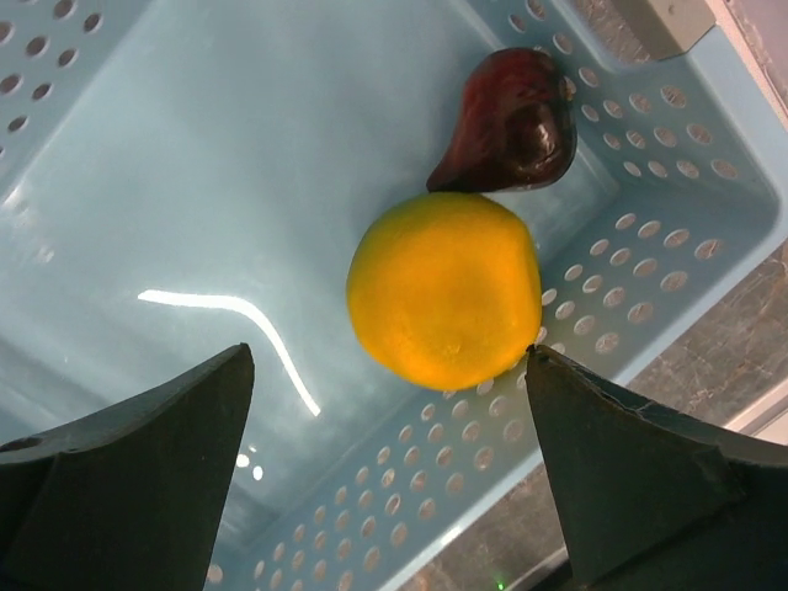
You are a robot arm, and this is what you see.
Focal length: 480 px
From the camera's perspective, if the gripper moves sideways to knock the red fruit at x=515, y=134 aside, is the gripper side closest to the red fruit at x=515, y=134 its left or right? Return JSON. -> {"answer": "right"}
Is a small leftward camera yaw a good way to centre the red fruit at x=515, y=134? Return JSON. -> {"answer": "no"}
If you pull the blue basket at x=203, y=156 toward the centre of the photo, on which side of it are you, left or right? Return JSON. -> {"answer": "right"}
